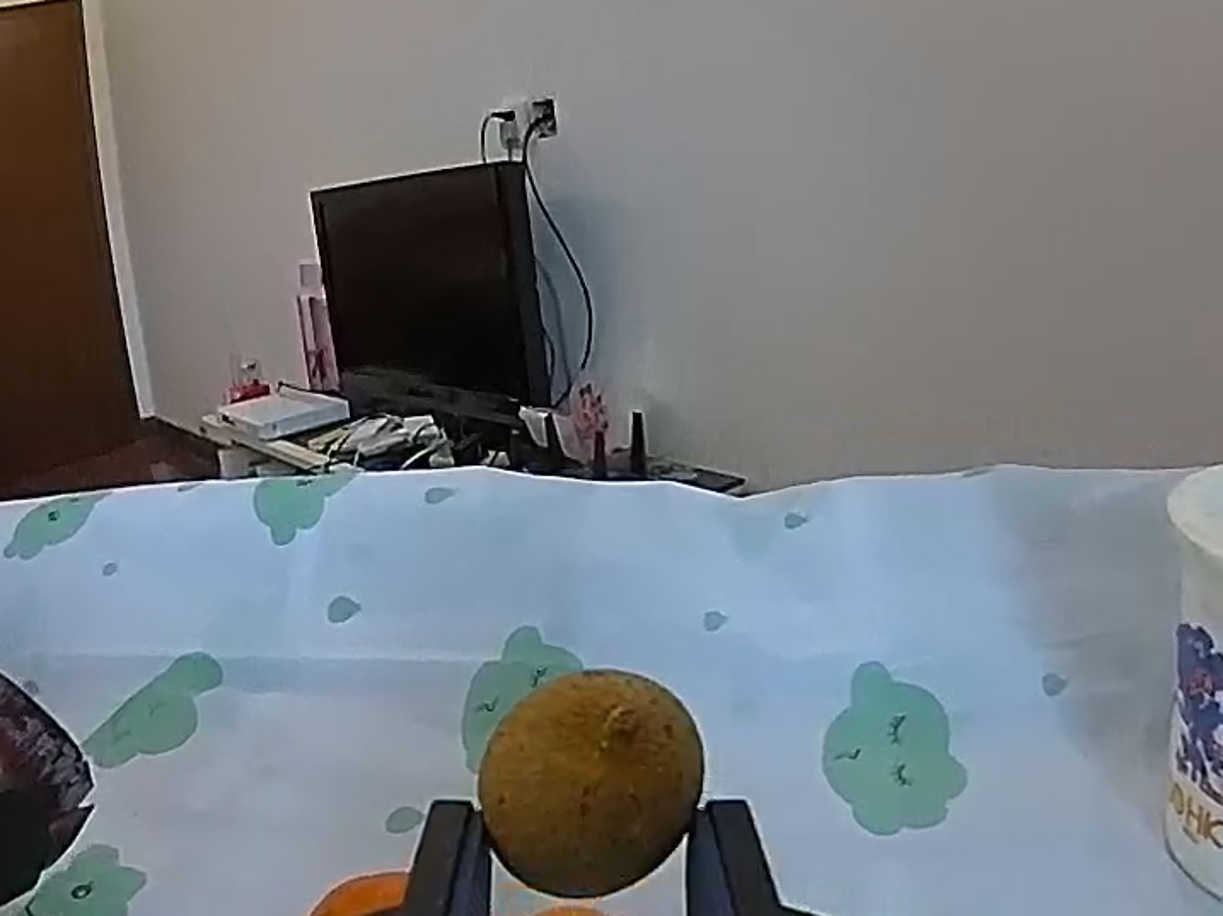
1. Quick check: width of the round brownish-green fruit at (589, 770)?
2.5 cm.
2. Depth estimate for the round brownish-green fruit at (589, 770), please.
11.3 cm.
